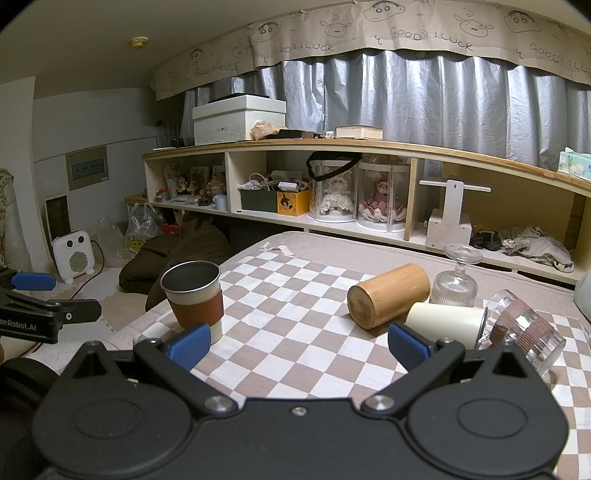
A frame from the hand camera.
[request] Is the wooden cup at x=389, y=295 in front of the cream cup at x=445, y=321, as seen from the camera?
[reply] nope
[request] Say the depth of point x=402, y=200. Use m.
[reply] 0.82 m
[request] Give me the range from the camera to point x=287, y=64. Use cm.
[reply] 102 cm
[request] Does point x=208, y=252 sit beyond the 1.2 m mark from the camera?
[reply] nope
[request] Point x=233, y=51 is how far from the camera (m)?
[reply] 1.11 m
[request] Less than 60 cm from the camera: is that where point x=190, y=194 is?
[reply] nope
